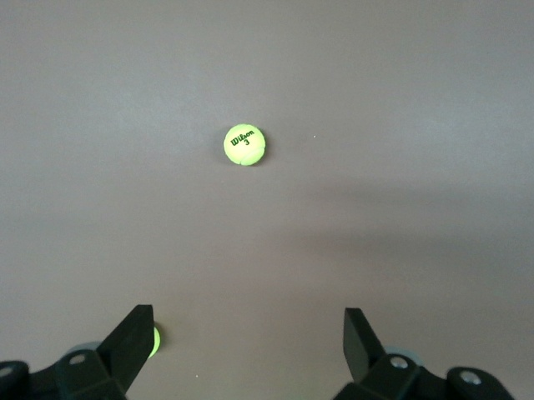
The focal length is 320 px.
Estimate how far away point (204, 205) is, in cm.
59.8
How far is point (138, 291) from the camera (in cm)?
62.8
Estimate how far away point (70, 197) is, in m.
0.60
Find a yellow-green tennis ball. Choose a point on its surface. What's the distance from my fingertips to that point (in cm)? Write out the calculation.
Where the fingertips would meet: at (249, 325), depth ≈ 16.4 cm
Yellow-green tennis ball: at (244, 144), depth ≈ 51.7 cm
Ahead = object depth - fingertip depth = 51.7 - 16.4 = 35.3 cm
Right of the fingertips ≈ -2.9 cm
Down from the fingertips ≈ -15.7 cm
Total distance = sqrt(ahead^2 + right^2 + down^2) = sqrt(35.3^2 + (-2.9)^2 + (-15.7)^2) = 38.7 cm
